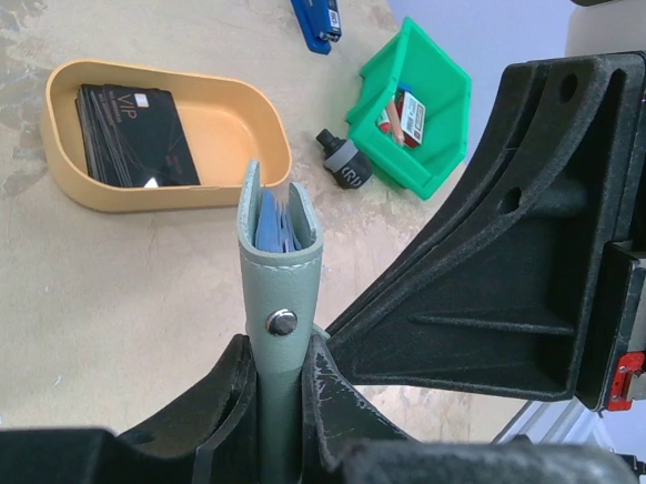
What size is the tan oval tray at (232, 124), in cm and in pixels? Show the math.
Actual size ≈ 19.2 cm
Opposite edges: (41, 126), (291, 163)
Apparent size = √((291 - 41)² + (163 - 126)²) = 253 px
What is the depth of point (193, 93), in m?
0.403
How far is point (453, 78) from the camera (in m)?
0.595
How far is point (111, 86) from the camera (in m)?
0.349
